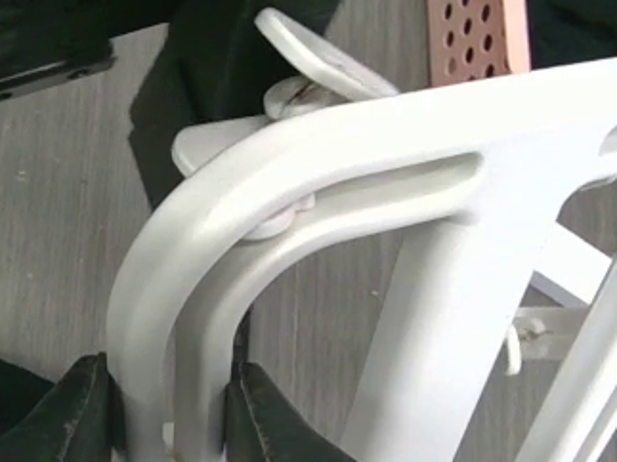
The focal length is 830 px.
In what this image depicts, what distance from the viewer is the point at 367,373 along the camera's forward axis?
158 millimetres

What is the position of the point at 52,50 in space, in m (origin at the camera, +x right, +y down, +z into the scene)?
(-0.047, -0.033, 0.149)

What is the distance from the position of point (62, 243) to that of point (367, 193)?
0.258 meters

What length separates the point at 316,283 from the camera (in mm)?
406

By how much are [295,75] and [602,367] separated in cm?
9.2

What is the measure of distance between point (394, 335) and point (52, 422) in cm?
6.7

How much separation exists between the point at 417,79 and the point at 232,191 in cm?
35.4

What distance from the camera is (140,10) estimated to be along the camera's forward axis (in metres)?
0.146

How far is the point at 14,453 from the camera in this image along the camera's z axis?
9.3 cm

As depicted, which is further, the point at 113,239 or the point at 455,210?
the point at 113,239

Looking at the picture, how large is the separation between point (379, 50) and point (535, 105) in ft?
1.059

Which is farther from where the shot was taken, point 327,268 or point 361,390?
point 327,268

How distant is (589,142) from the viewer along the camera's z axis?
137 millimetres

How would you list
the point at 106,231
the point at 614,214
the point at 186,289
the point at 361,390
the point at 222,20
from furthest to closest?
the point at 614,214, the point at 106,231, the point at 361,390, the point at 222,20, the point at 186,289

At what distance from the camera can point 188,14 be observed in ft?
0.490

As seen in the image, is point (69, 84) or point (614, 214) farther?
point (614, 214)

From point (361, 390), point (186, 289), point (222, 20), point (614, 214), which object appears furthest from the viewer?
point (614, 214)

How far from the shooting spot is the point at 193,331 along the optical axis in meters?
0.124

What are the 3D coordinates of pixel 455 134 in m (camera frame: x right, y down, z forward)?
(0.020, -0.014, 0.124)

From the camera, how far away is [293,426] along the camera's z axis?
0.108 meters

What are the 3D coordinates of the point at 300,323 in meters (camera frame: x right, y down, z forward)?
(-0.005, 0.045, 0.399)

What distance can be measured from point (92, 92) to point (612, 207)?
0.297 metres

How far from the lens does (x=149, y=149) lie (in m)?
0.193
